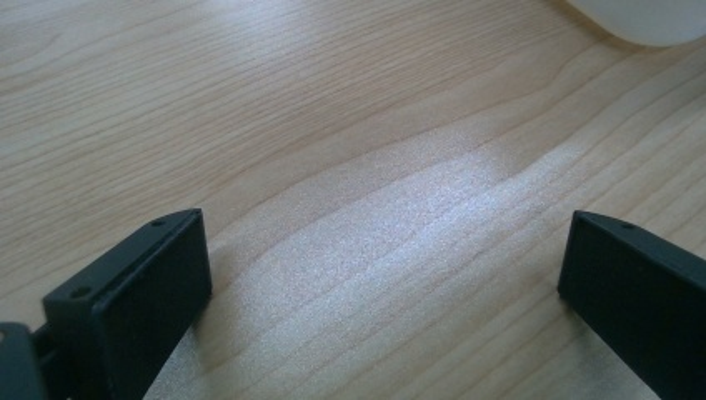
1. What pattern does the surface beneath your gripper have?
Wavy wood grain lines
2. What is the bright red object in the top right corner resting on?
The object in the top right corner is whitish rather than red, and it rests on the tabletop.
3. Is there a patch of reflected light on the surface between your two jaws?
Yes, light is reflecting off the surface between the jaws.
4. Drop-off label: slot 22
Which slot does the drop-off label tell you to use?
Slot 22
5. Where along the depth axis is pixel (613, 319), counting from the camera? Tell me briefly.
7.0 centimeters or so.
